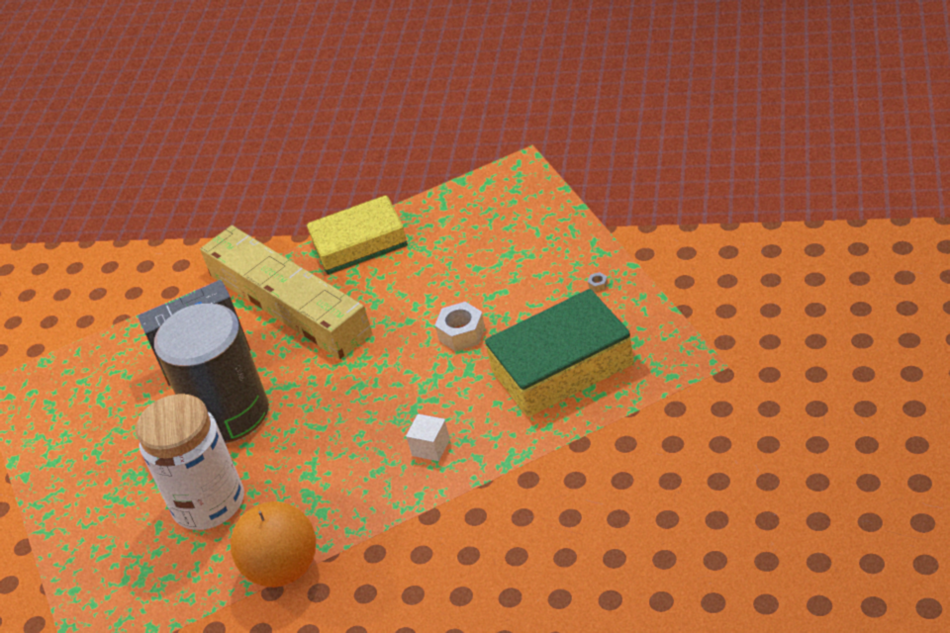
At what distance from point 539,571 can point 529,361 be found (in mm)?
194

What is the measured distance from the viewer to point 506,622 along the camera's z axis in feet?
3.834

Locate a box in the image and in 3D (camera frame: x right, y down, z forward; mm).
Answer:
(287, 292), at (-176, -23, 1426)

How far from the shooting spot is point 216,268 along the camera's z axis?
4.905ft

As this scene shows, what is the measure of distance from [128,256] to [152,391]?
0.677 feet

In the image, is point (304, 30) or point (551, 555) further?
point (304, 30)

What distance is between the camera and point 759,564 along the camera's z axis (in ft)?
3.831

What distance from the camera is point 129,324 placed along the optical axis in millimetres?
1489

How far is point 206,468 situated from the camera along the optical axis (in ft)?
4.057

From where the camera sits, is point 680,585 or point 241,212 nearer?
point 680,585

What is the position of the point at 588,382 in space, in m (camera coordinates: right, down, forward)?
(0.098, 0.057, 1.322)

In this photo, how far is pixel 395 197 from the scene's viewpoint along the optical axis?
2.797 meters

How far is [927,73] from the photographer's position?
279.4 cm

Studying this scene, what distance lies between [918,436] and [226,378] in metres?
0.576

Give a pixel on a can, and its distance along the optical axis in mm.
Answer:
(214, 367), 1286 mm

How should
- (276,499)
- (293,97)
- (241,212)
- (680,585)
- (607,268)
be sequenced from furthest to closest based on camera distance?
(293,97) > (241,212) > (607,268) > (276,499) > (680,585)

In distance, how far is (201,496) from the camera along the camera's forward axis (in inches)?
49.23

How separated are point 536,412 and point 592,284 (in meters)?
0.157

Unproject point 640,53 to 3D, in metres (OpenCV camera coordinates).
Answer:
(0.325, -0.515, 2.988)
